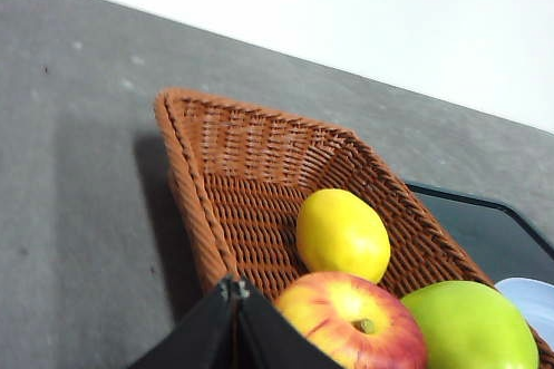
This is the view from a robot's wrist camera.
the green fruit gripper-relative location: Right: 11.0 cm; down: 7.7 cm; forward: 9.4 cm
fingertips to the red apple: Right: 5.2 cm; down: 6.3 cm; forward: 8.2 cm
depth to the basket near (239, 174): 42.2 cm
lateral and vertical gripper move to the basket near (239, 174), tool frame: Right: 0.3 cm; down: 6.3 cm
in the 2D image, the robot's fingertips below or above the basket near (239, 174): Below
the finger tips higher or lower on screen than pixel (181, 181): Lower
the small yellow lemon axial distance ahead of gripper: 18.0 cm
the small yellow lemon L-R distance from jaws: Right: 6.6 cm
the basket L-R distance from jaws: Right: 0.3 cm
